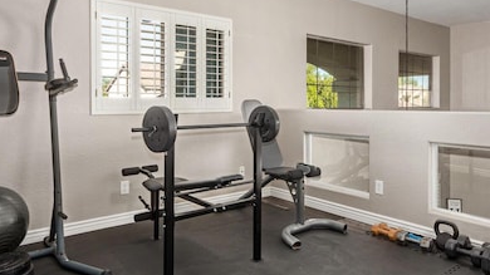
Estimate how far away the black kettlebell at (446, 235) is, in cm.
310.9
